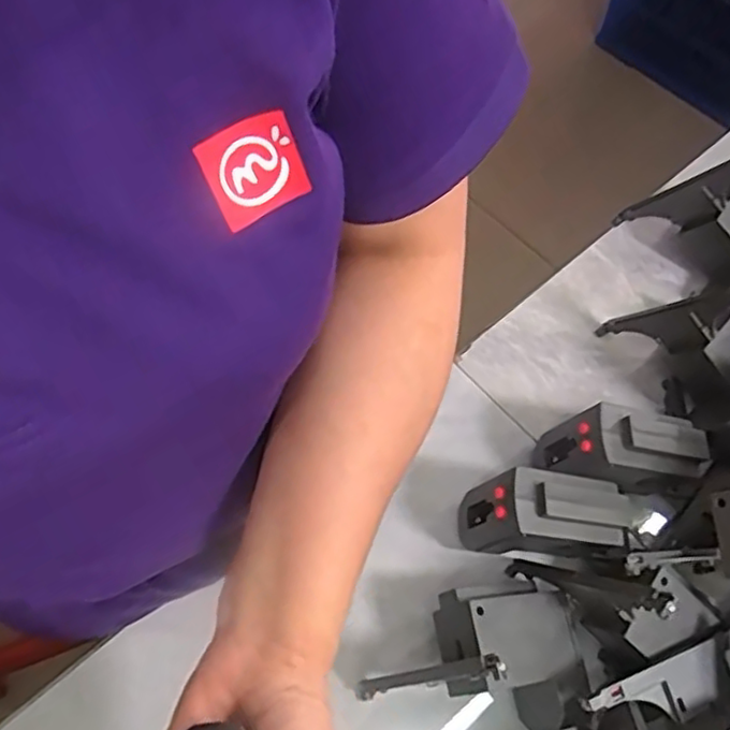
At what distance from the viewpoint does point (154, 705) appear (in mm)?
419

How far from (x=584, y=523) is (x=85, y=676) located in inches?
12.72

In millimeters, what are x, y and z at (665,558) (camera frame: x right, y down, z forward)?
(171, 110, 395)

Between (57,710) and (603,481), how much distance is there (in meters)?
0.37

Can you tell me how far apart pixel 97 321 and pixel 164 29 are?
0.08 meters

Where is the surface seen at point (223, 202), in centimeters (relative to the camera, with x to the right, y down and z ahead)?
(-4.1, -4.7, 20.2)

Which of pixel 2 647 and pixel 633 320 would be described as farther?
pixel 2 647

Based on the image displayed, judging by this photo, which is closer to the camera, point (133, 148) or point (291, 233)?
point (133, 148)

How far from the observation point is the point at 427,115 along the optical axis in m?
0.26

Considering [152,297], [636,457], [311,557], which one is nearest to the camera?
[152,297]

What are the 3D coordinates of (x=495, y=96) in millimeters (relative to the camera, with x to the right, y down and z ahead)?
(51, -106, 274)

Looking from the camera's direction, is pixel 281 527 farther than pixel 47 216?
Yes

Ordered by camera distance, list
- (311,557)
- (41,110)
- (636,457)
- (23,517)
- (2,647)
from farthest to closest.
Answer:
(2,647) → (636,457) → (311,557) → (23,517) → (41,110)

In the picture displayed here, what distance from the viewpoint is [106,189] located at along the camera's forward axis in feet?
0.60

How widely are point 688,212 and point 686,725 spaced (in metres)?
0.36

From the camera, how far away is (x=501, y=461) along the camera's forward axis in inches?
19.84

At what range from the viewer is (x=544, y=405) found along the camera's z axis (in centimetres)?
52.2

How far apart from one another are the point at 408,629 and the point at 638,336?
0.919 feet

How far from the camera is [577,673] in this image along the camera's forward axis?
404 millimetres

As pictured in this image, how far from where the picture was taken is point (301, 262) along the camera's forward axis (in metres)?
0.23

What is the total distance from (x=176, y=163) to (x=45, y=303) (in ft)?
0.17

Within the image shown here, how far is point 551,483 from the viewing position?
41.5cm

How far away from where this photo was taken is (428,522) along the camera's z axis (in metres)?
0.48
